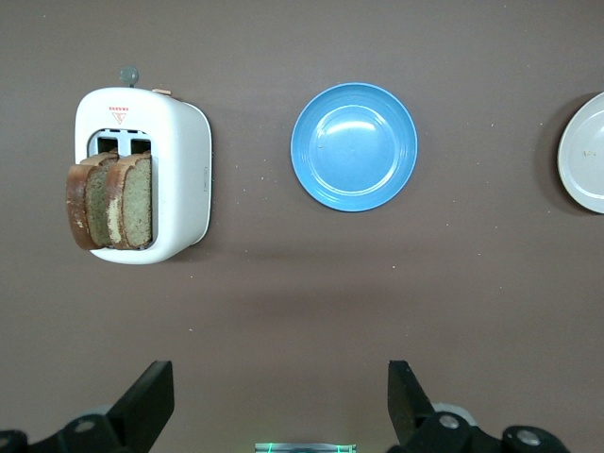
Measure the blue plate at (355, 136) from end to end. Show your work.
True span: about 19.8 cm
Endpoints: (353, 83), (353, 210)
Span in the image = 210 - 83 = 127 px
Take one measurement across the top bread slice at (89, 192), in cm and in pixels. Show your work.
True span: about 10.6 cm
Endpoints: (85, 249), (93, 156)
Span in the image = sqrt((93 - 85)^2 + (249 - 156)^2) = 93 px
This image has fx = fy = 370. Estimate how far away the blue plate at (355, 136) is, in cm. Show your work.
Depth = focal length * true span / span in the image = 370 * 19.8 / 127 = 57.7 cm
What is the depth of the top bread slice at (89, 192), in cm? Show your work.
Depth = focal length * true span / span in the image = 370 * 10.6 / 93 = 42.2 cm
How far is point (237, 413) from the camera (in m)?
0.698
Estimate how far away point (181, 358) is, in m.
0.677
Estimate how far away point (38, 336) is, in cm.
67.5
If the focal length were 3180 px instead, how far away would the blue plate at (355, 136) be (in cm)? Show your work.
Depth = focal length * true span / span in the image = 3180 * 19.8 / 127 = 495.8 cm
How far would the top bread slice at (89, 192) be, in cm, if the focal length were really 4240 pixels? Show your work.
Depth = focal length * true span / span in the image = 4240 * 10.6 / 93 = 483.3 cm
